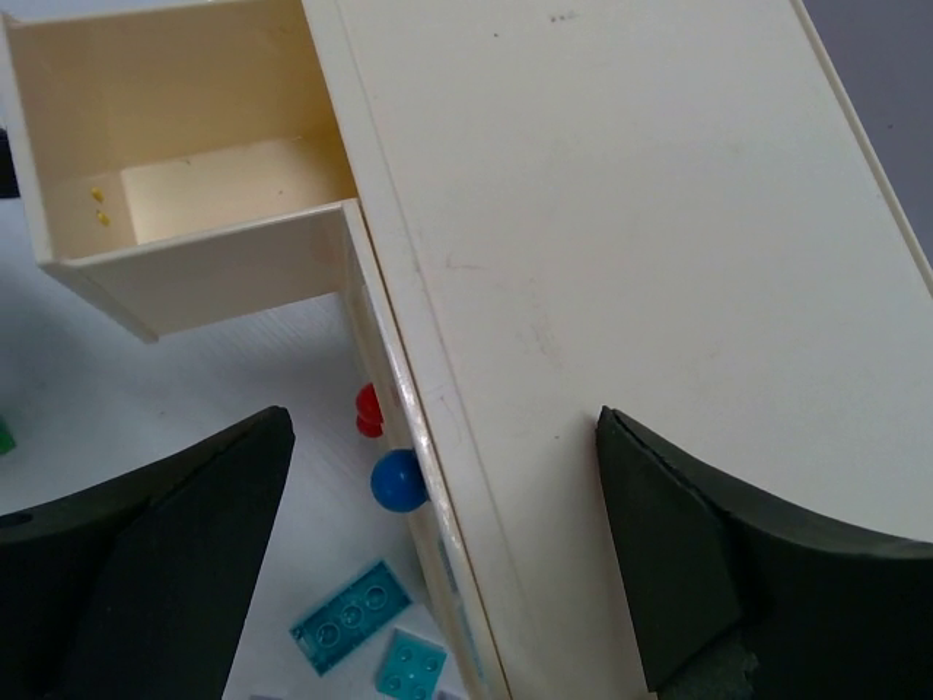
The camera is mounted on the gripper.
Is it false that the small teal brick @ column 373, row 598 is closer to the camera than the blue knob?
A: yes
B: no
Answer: A
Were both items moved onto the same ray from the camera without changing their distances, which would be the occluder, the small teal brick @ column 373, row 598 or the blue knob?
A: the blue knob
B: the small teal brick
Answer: A
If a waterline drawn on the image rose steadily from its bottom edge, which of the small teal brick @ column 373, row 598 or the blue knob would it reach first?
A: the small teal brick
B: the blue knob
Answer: A
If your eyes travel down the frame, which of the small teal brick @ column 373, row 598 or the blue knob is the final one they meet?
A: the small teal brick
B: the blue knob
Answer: A
